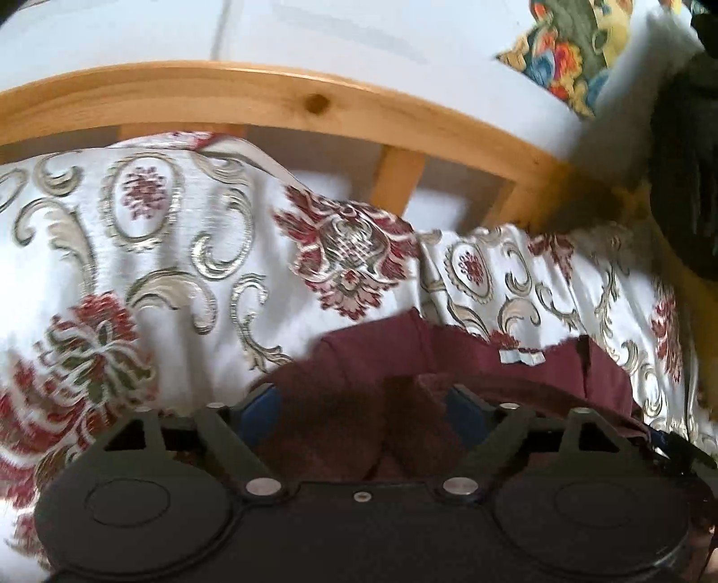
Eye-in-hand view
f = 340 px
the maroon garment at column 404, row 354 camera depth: 253 millimeters.
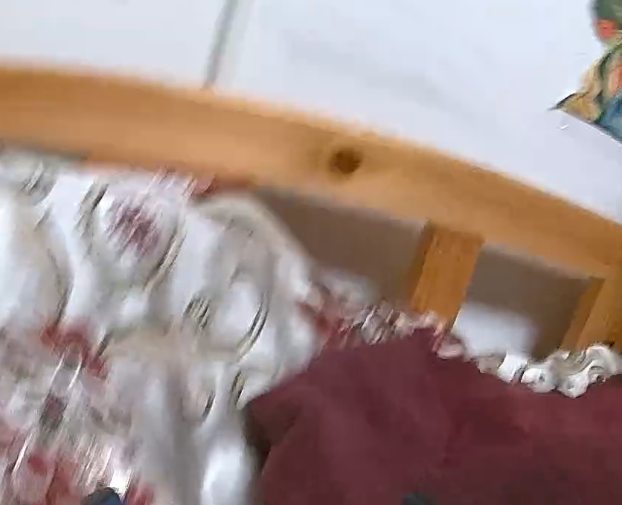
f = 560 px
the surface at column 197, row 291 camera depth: 315 millimeters.
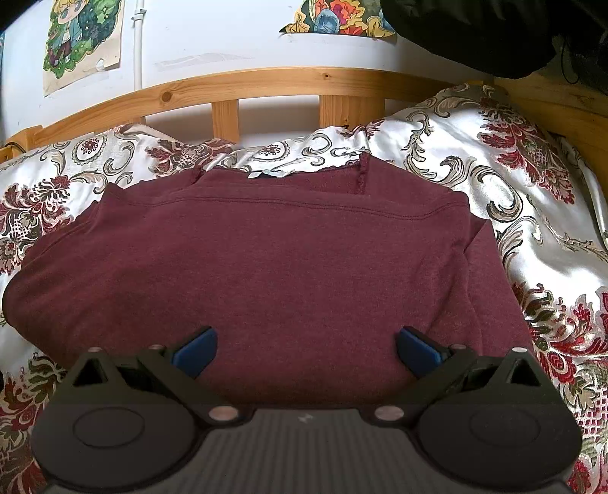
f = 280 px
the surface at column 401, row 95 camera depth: 427 millimeters.
